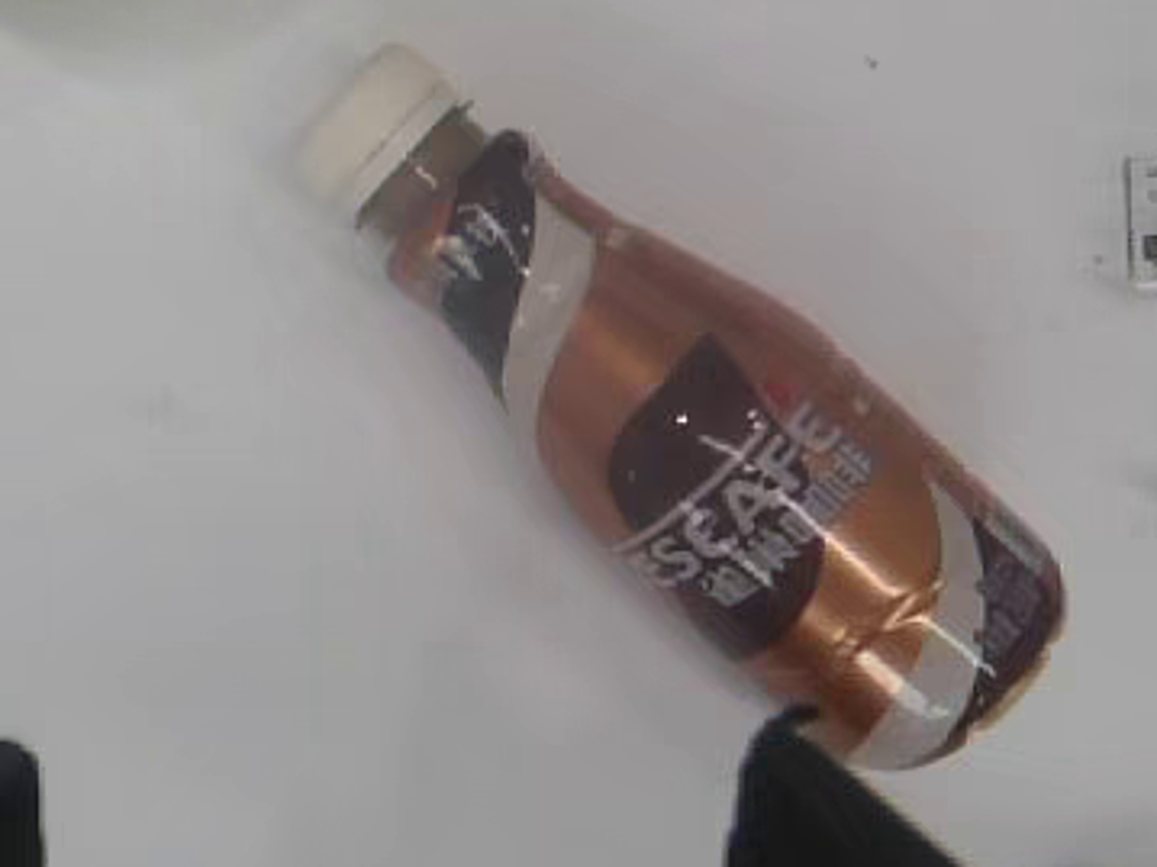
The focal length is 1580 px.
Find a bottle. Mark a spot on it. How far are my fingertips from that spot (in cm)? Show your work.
Where the fingertips would meet: at (384, 851), depth ≈ 12.0 cm
Bottle: at (710, 472), depth ≈ 27.8 cm
Forward = object depth - fingertip depth = 27.8 - 12.0 = 15.8 cm
Right of the fingertips ≈ 6.0 cm
Down from the fingertips ≈ -2.5 cm
Straight-line distance = √(forward² + right² + down²) = √(15.8² + 6.0² + (-2.5)²) = 17.1 cm
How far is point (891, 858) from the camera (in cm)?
9.8
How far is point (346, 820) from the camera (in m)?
0.333
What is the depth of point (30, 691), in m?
0.329
